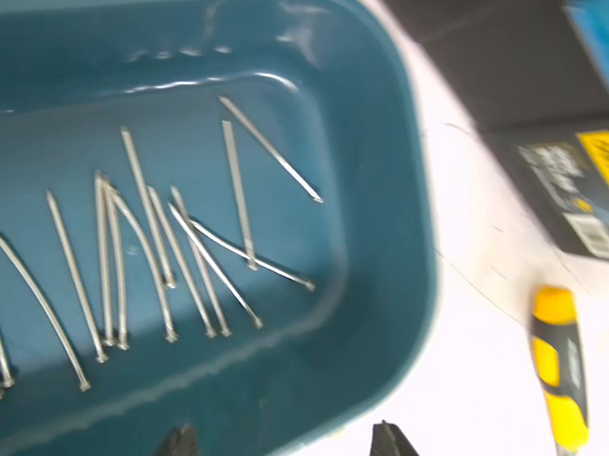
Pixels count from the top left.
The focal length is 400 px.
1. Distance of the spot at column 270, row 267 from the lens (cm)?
around 21.2 cm
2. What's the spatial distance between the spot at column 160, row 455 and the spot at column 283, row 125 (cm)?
around 16.0 cm
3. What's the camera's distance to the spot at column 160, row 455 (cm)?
around 8.2 cm
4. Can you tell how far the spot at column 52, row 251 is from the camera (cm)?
around 16.8 cm
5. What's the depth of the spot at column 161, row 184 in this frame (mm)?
around 186 mm
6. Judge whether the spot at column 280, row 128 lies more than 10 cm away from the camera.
yes
